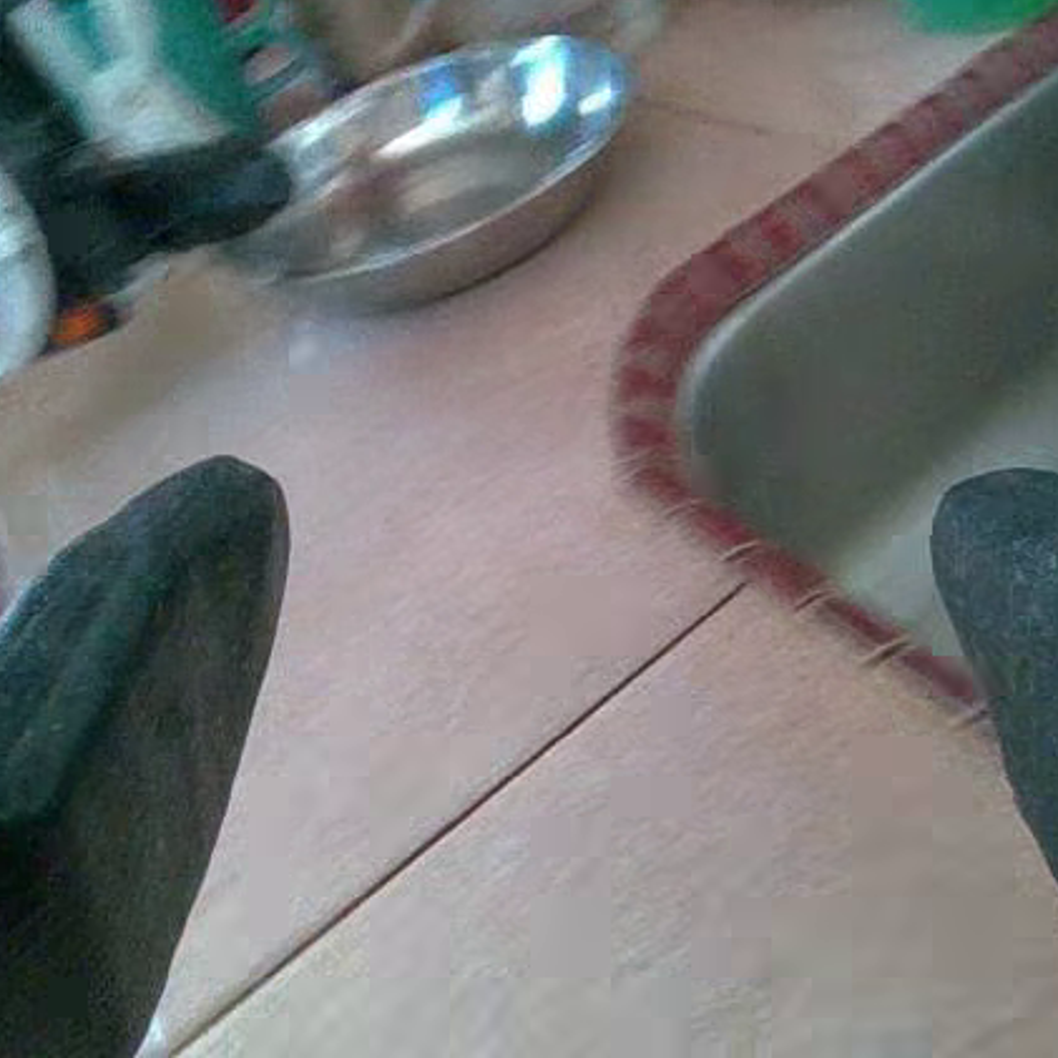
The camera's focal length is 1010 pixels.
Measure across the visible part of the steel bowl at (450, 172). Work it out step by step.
Real size ≈ 14.3 cm
Edge pixels: (230, 254), (622, 109)
Size in the image = √((622 − 230)² + (254 − 109)²) = 418 px
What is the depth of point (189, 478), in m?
0.09
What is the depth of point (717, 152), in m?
0.35
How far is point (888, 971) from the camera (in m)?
0.15
